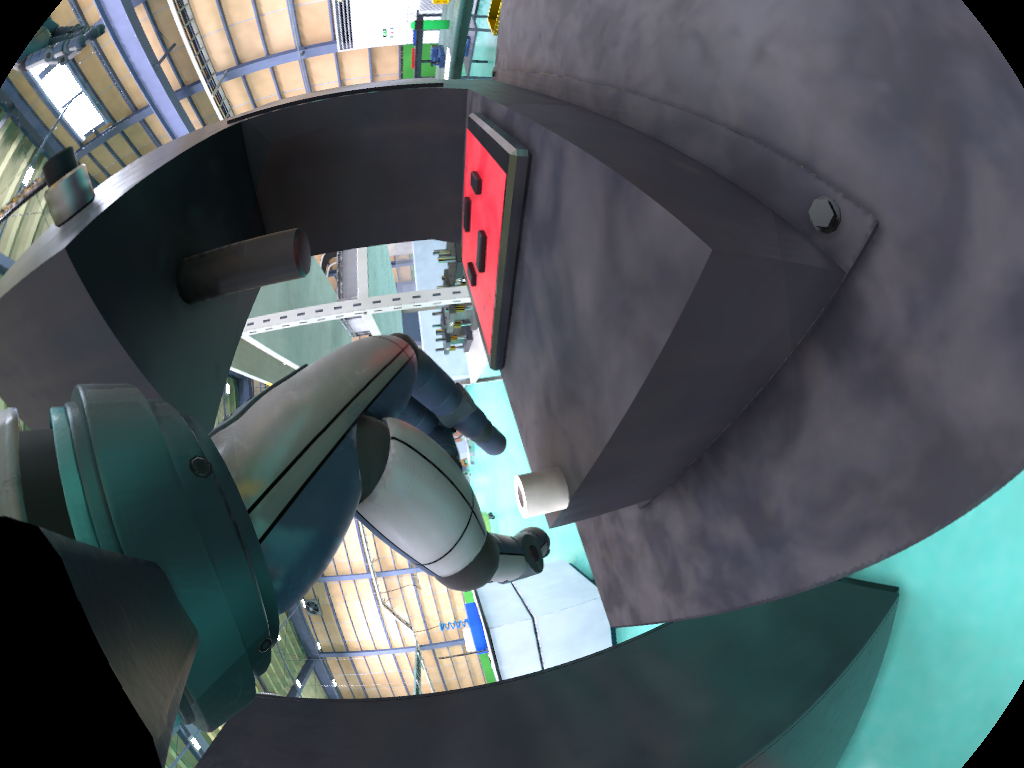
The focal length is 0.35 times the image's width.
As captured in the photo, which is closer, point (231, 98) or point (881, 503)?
point (881, 503)

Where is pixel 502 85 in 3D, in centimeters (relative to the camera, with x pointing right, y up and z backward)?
(-1.2, 39.0, -35.1)

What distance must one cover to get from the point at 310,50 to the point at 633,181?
7044 mm

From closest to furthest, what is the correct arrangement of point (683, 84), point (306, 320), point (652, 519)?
point (683, 84), point (652, 519), point (306, 320)

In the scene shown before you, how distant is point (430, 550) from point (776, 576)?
17.6cm

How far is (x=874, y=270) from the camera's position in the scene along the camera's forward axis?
0.250 ft

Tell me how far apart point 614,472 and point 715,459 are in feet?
0.236

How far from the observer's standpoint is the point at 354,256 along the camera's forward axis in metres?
1.340

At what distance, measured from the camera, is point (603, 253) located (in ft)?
0.370

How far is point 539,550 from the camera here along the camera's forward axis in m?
0.132

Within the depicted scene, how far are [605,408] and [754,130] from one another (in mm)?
151

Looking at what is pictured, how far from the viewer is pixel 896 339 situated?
0.072 metres

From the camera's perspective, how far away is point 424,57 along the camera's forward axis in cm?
426.7

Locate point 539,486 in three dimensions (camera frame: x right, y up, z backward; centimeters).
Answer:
(1.4, -5.2, -17.7)

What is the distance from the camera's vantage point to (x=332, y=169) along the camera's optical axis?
0.322 metres

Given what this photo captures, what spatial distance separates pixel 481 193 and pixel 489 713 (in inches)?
34.17

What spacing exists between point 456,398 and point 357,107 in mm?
355

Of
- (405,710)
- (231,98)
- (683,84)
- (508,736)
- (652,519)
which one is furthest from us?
(231,98)

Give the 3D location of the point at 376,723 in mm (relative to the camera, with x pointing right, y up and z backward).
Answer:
(-287, -720, -470)

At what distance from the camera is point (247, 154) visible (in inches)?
10.19

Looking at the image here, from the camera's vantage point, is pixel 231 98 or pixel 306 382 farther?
pixel 231 98

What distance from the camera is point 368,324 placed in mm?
1094

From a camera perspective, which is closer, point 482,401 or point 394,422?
point 394,422
